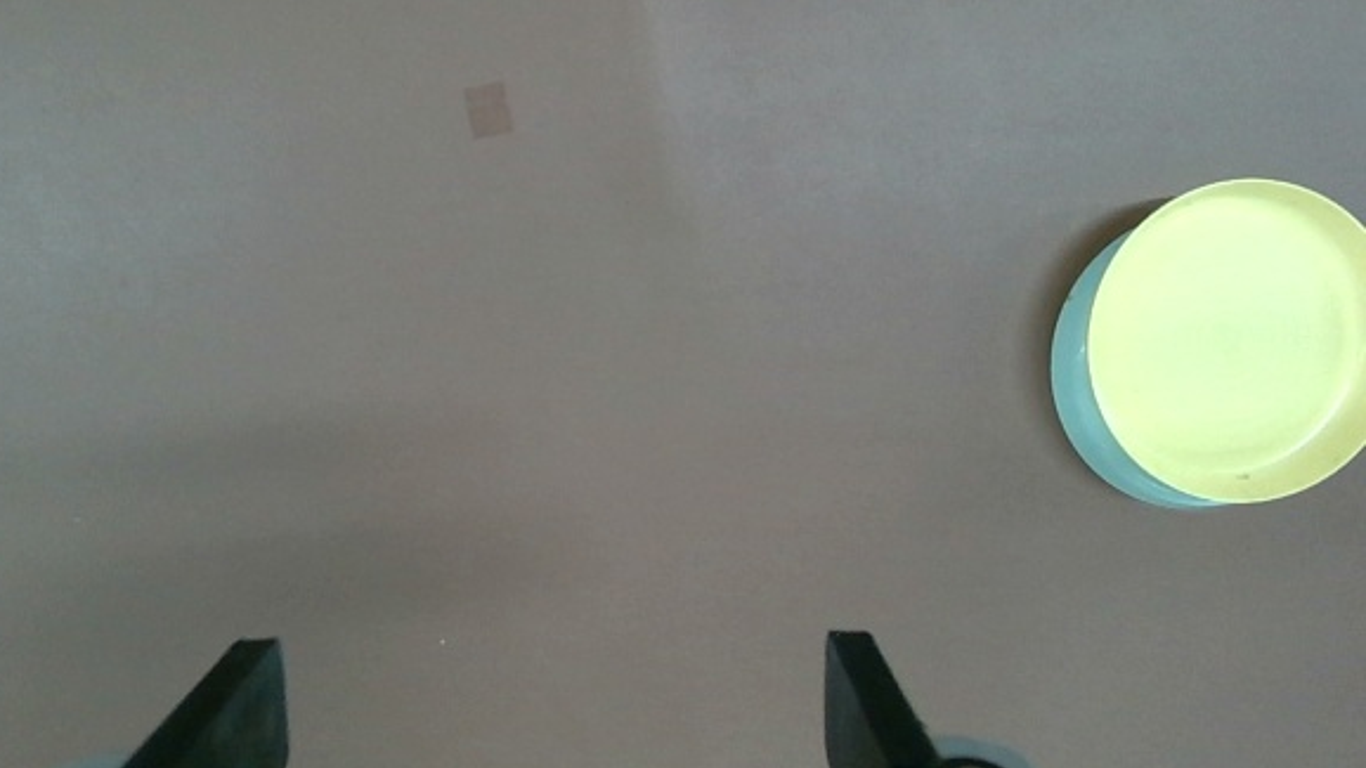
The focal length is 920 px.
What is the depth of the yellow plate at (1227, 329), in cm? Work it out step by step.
Physical size ≈ 18.2 cm
Opposite edges: (1226, 183), (1226, 499)
Size in pixels = 499 − 183 = 316 px
Distance = focal length × physical size / size in pixels = 920 × 18.2 / 316 = 53.0 cm
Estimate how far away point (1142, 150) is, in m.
0.542
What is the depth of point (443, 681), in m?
0.550
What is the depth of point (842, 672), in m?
0.135
